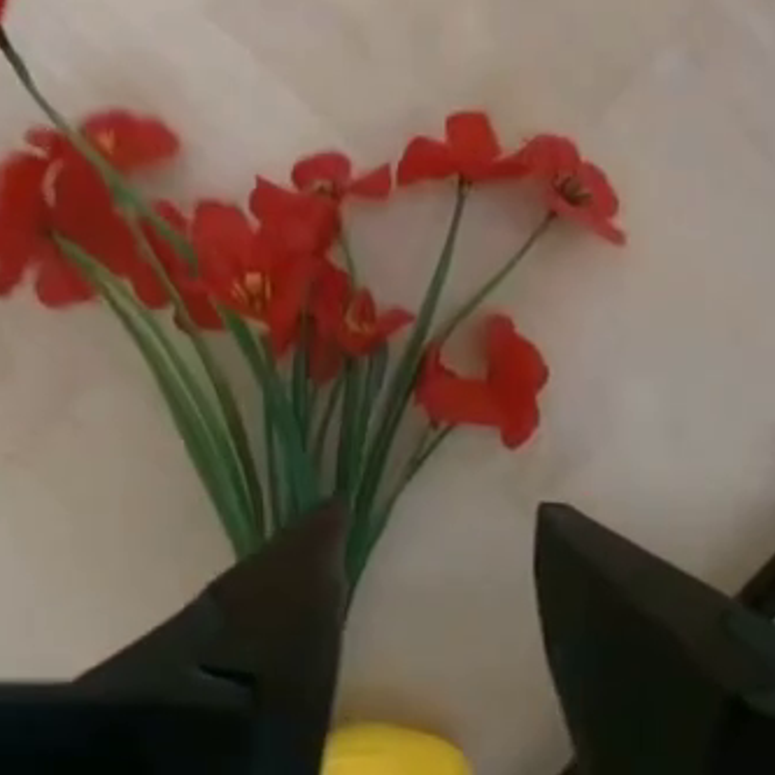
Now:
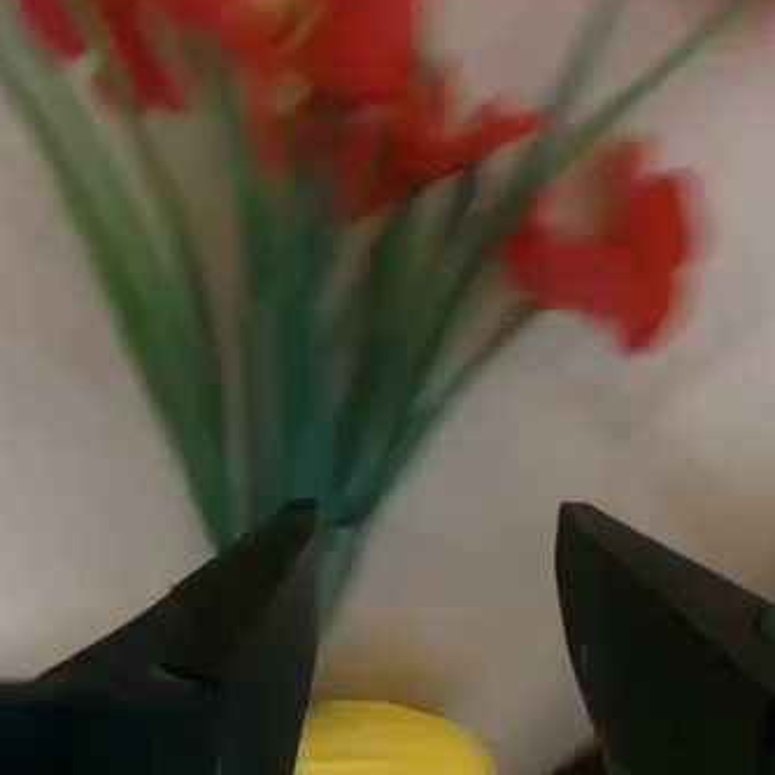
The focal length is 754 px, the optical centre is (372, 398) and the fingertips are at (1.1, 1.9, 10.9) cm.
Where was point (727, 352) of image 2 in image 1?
[592, 443]
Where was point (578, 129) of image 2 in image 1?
[455, 312]
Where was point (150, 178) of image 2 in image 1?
[206, 369]
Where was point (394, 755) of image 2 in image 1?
[396, 751]
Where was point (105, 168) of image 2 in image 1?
[180, 362]
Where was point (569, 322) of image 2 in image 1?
[473, 433]
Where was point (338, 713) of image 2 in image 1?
[356, 729]
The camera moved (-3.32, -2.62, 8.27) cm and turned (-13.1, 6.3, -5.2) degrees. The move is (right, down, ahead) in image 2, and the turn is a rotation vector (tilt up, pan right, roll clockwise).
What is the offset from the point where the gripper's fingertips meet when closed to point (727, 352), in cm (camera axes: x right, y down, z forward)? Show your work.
Same point in image 1: (592, 443)
Lens distortion: small
Corrected for the turn = (592, 443) rotated by (13.1, -6.3, 5.2) degrees = (509, 286)
Shift in x = 509 − 727 = -218 px
Pixels from centre = 509 − 372 = 137 px
Depth = (focal length × move right − pixels from centre × move ahead) / shift = (754 × (-3.32) − 137 × 8.27) / (-218) = (-2503.28 − 1132.99) / (-218) = -3636.27 / (-218) = 16.7 cm
Right of the camera = (x − centre x) × depth / focal length = (727 − 372) × 16.7 / 754 = 7.9 cm
Down from the camera = (y − centre y) × depth / focal length = (352 − 398) × 16.7 / 754 = -1.0 cm
From the fingertips = (right, down, depth) − fingertips = (7.9, -1.0, 16.7) − (1.1, 1.9, 10.9) = (6.8, -2.9, 5.8) cm
Between the fingers? no
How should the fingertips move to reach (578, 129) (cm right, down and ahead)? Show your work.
Same point in image 1: (455, 312)
Lens distortion: small
Corrected for the turn = (455, 312) rotated by (13.1, -6.3, 5.2) degrees = (390, 135)
Shift in x = 390 − 578 = -188 px
Pixels from centre = 390 − 372 = 18 px
Depth = (focal length × move right − pixels from centre × move ahead) / shift = (754 × (-3.32) − 18 × 8.27) / (-188) = (-2503.28 − 148.86) / (-188) = -2652.14 / (-188) = 14.1 cm
Right of the camera = (x − centre x) × depth / focal length = (578 − 372) × 14.1 / 754 = 3.9 cm
Down from the camera = (y − centre y) × depth / focal length = (129 − 398) × 14.1 / 754 = -5.0 cm
From the fingertips = (right, down, depth) − fingertips = (3.9, -5.0, 14.1) − (1.1, 1.9, 10.9) = (2.8, -6.9, 3.2) cm
Between the fingers? no
